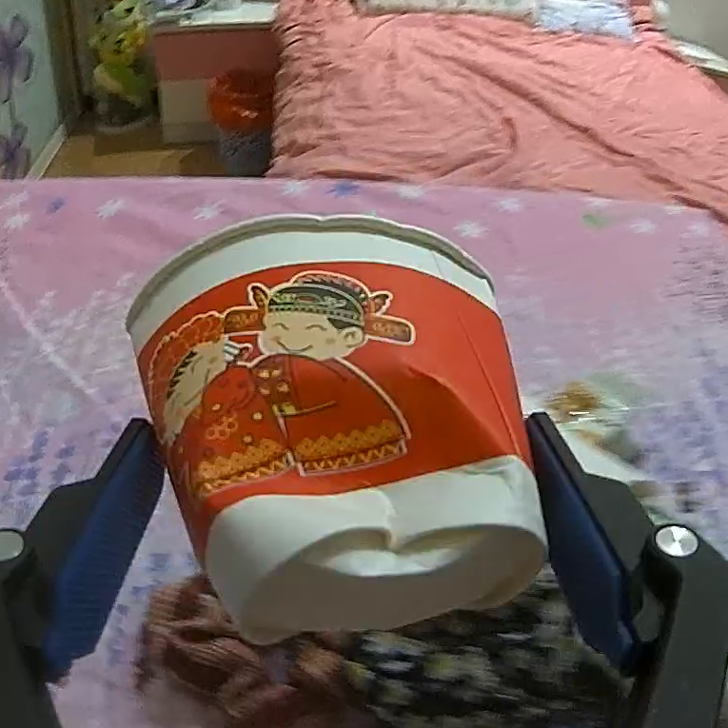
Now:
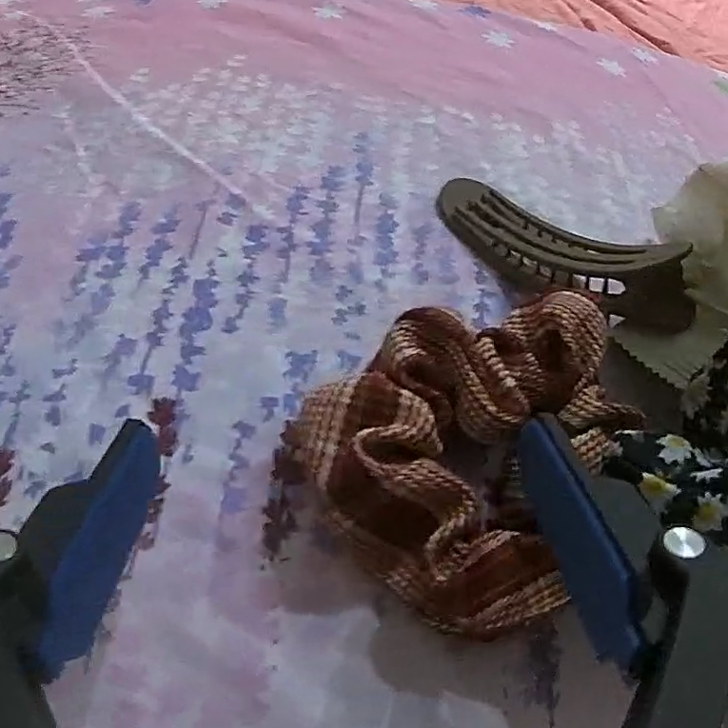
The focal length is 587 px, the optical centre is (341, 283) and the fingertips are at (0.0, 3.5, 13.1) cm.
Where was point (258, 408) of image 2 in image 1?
[130, 594]
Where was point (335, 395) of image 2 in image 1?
[163, 595]
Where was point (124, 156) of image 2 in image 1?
[34, 386]
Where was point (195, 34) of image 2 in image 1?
[93, 251]
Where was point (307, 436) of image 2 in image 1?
[149, 621]
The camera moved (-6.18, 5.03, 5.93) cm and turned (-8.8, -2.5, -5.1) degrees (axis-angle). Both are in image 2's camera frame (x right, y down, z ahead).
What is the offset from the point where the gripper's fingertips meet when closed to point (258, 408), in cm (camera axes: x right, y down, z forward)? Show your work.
Same point in image 1: (130, 594)
Lens distortion: too large to triangulate
Depth by eye ≈ 16.2 cm
Right of the camera = (x − centre x) × depth ÷ focal length = (258 − 341) × 16.2 ÷ 587 = -2.3 cm
Down from the camera = (y − centre y) × depth ÷ focal length = (408 − 283) × 16.2 ÷ 587 = 3.4 cm
From the fingertips = (right, down, depth) − fingertips = (-2.3, 3.4, 16.2) − (0.0, 3.5, 13.1) = (-2.3, -0.1, 3.1) cm
If I closed now, would that point be between the fingertips? no
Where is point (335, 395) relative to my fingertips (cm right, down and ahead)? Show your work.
Same point in image 1: (163, 595)
Lens distortion: too large to triangulate
Depth by eye ≈ 14.1 cm
Right of the camera = (x − centre x) × depth ÷ focal length = (335 − 341) × 14.1 ÷ 587 = -0.1 cm
Down from the camera = (y − centre y) × depth ÷ focal length = (395 − 283) × 14.1 ÷ 587 = 2.7 cm
From the fingertips = (right, down, depth) − fingertips = (-0.1, 2.7, 14.1) − (0.0, 3.5, 13.1) = (-0.1, -0.8, 1.0) cm
If I closed now, would that point be between the fingertips? maybe
